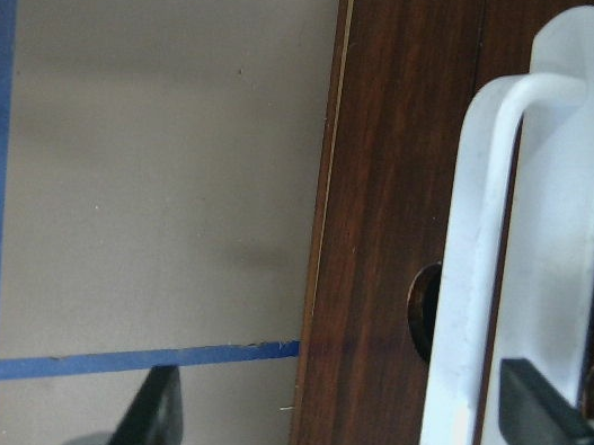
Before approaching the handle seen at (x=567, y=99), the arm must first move 6.2 centimetres right and 8.2 centimetres up.
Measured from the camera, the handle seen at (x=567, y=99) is 14.2 centimetres away.
